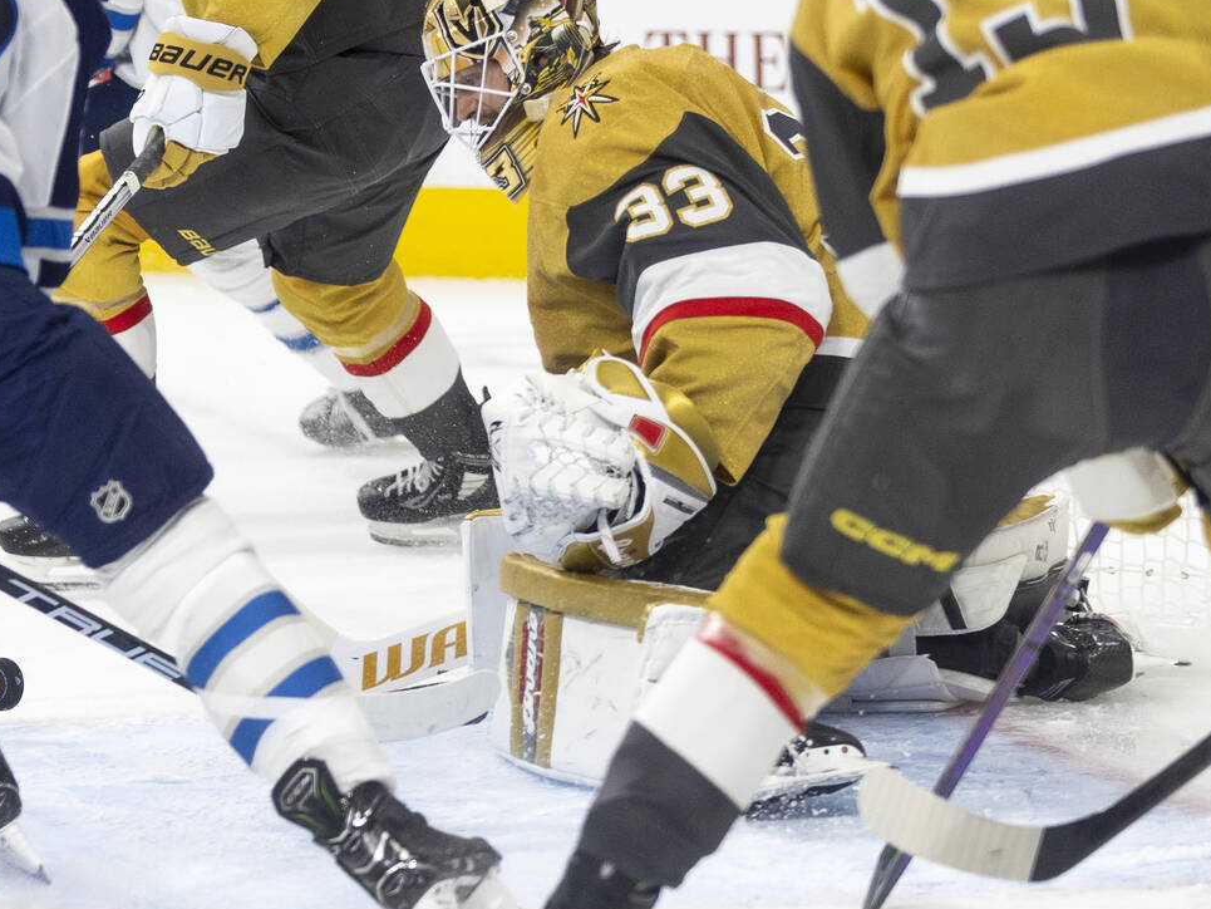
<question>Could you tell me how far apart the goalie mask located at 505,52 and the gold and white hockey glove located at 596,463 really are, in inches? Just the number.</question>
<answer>30.9</answer>
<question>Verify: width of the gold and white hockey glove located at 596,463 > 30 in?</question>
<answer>No</answer>
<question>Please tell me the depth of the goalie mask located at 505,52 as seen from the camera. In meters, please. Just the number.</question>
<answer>4.015</answer>
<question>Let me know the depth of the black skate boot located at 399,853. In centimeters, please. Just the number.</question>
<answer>299.5</answer>
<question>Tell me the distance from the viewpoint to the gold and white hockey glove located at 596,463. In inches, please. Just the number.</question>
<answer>139.6</answer>
